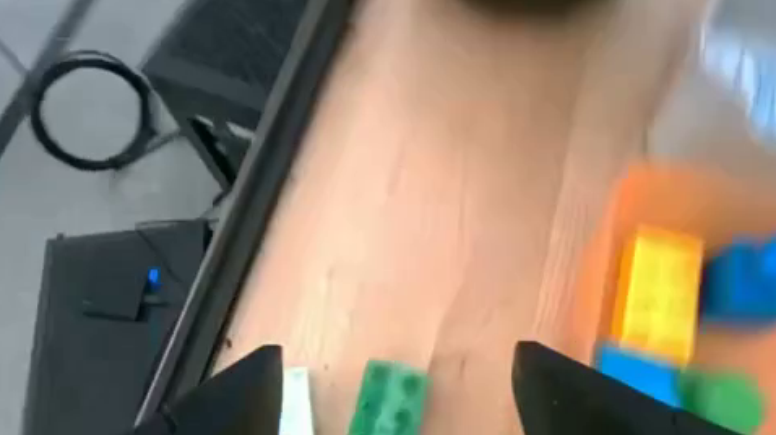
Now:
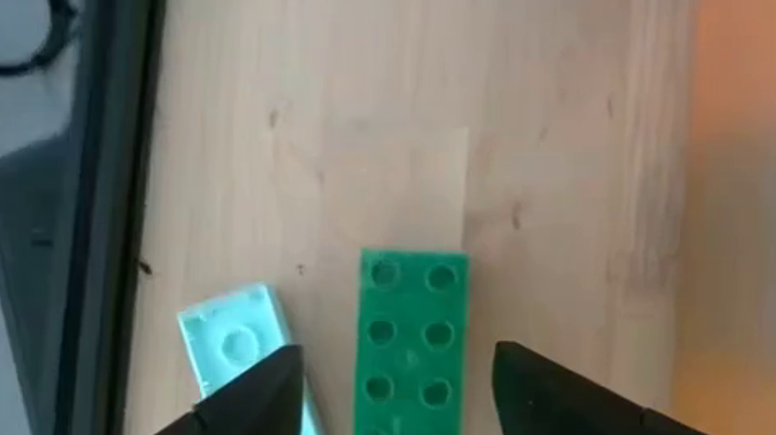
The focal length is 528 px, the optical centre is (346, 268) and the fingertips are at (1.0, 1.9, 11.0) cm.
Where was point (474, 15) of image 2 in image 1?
[459, 245]
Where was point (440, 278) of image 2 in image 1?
[411, 384]
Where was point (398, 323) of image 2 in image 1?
[381, 405]
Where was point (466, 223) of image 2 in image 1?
[432, 361]
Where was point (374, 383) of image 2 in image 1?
out of view
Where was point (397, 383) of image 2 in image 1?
out of view
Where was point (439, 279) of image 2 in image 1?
[409, 384]
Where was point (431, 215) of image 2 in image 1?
[412, 351]
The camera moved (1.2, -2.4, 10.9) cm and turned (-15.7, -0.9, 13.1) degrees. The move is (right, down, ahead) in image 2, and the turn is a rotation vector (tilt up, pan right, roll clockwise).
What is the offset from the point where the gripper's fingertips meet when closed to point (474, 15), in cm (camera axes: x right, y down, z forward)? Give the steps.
In image 1: (459, 245)
Lens distortion: too large to triangulate
Depth ≈ 16.7 cm
Right of the camera = (x - centre x) * depth / focal length = (474 - 346) * 16.7 / 528 = 4.0 cm
Down from the camera = (y - centre y) * depth / focal length = (15 - 268) * 16.7 / 528 = -8.0 cm
Offset = (right, down, depth) - fingertips = (4.0, -8.0, 16.7) - (1.0, 1.9, 11.0) = (3.0, -9.9, 5.7) cm
Between the fingers? no
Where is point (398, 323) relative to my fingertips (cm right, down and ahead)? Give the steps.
In image 1: (381, 405)
Lens distortion: small
With the camera's turn undone = (381, 405) rotated by (15.7, 0.9, -13.1) degrees = (401, 247)
Parallax in y = 247 - 323 = -76 px
Pixels from centre = 247 - 268 = -21 px
Depth = (focal length * move down - pixels from centre * move ahead) / parallax = (528 * (-2.4) - (-21) * 10.9) / (-76) = (-1267.2 - (-228.9)) / (-76) = -1038.3 / (-76) = 13.7 cm
Right of the camera = (x - centre x) * depth / focal length = (398 - 346) * 13.7 / 528 = 1.3 cm
Down from the camera = (y - centre y) * depth / focal length = (323 - 268) * 13.7 / 528 = 1.4 cm
Offset = (right, down, depth) - fingertips = (1.3, 1.4, 13.7) - (1.0, 1.9, 11.0) = (0.3, -0.5, 2.7) cm
Between the fingers? no
